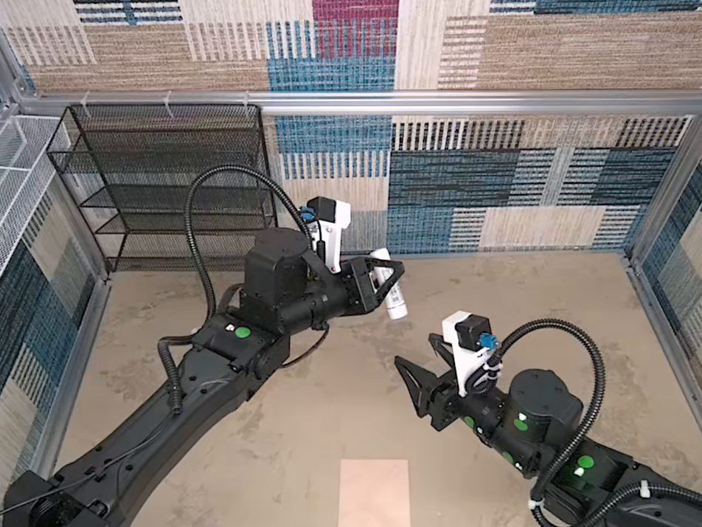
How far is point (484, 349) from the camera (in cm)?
60.7
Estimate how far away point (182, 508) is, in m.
0.89
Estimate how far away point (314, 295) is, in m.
0.64
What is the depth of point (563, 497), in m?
0.56
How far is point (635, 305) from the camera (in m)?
1.14
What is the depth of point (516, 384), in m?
0.56
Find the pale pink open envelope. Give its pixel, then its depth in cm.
(374, 514), 88.2 cm
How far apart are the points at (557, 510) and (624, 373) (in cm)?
55.8
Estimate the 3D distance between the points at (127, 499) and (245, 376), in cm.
15.4
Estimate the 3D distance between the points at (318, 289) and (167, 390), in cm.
20.6
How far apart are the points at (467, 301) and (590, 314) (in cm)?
24.4
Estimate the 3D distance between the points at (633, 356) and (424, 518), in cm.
51.9
